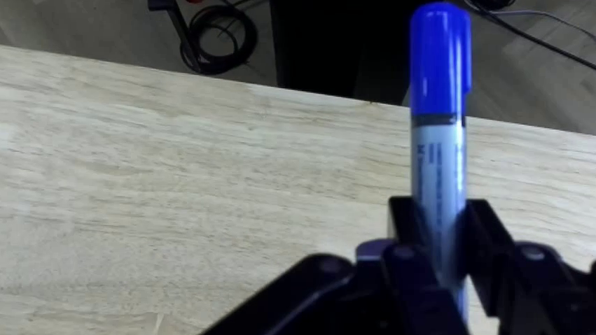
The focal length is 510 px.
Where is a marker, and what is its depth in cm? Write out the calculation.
Position in the image: (441, 22)
Edge pixels: (411, 160), (465, 160)
Size in pixels = 465 − 411 = 54 px
True size ≈ 1.7 cm
Distance = focal length × true size / size in pixels = 510 × 1.7 / 54 = 16.1 cm
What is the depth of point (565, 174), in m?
0.42
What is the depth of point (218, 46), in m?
1.19
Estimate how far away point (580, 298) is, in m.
0.10
